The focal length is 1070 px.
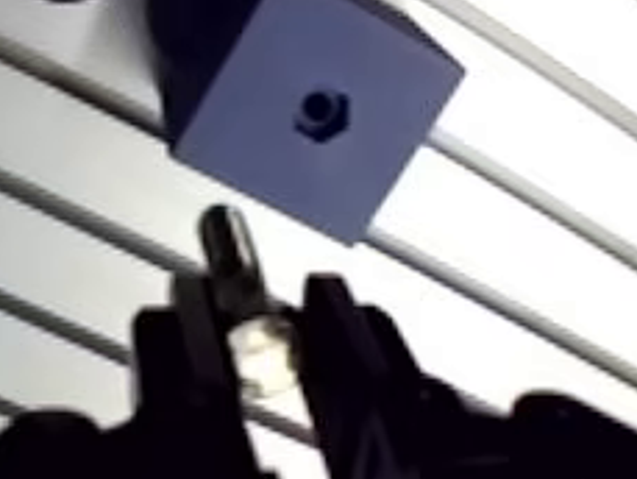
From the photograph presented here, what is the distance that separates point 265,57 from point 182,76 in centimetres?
4.8

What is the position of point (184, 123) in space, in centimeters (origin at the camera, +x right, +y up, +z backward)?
(-4.4, 3.8, -35.0)

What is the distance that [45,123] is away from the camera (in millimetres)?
407

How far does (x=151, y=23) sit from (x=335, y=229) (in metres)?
0.103

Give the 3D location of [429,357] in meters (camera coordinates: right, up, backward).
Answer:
(0.052, -0.054, -0.490)

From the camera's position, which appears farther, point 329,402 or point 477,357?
point 477,357

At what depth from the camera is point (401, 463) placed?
128mm

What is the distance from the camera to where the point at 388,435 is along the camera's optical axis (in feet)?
0.446

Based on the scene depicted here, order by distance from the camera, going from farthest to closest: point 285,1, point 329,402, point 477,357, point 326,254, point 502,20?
point 477,357 > point 326,254 > point 502,20 > point 285,1 > point 329,402

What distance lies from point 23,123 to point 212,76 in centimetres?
10.4

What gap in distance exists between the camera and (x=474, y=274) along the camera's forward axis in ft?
1.552

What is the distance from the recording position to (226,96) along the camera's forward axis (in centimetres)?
34.3

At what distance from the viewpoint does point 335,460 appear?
0.156 metres

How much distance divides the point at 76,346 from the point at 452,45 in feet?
0.669

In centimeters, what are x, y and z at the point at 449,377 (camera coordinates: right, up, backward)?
(6.2, -6.4, -49.7)

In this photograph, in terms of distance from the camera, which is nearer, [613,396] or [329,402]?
[329,402]

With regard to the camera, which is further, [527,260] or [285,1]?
[527,260]

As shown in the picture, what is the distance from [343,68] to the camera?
346mm

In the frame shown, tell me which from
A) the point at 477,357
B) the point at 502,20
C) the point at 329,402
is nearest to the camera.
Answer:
the point at 329,402

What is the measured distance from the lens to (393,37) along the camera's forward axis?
345 mm

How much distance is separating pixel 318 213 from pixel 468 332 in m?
0.148

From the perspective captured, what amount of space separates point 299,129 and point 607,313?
0.215m

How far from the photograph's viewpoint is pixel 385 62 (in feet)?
1.144
